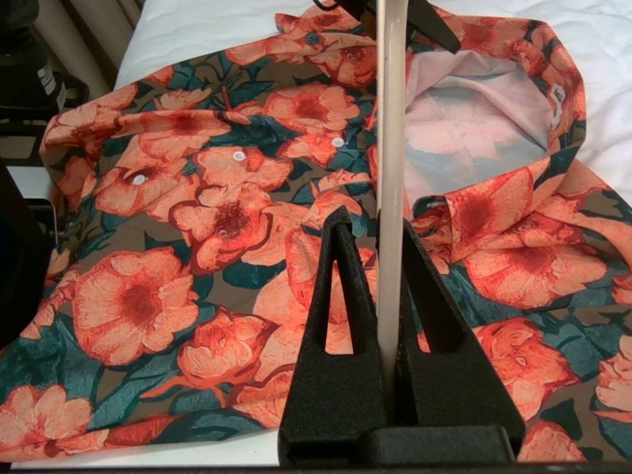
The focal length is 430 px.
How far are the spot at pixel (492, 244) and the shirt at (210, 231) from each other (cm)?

A string stretched from the spot at pixel (492, 244) to the shirt at (210, 231) would measure 24 cm.

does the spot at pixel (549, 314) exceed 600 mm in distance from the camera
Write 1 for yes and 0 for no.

0

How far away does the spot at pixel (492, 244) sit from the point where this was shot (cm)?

The estimated depth of the spot at pixel (492, 244) from the camera is 32 cm.

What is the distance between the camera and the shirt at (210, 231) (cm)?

From the lens, the shirt at (210, 231) is about 39 cm away.

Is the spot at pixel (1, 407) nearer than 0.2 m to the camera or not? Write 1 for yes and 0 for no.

0

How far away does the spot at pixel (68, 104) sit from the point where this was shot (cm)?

The range from the camera to the spot at pixel (68, 104) is 66 cm.

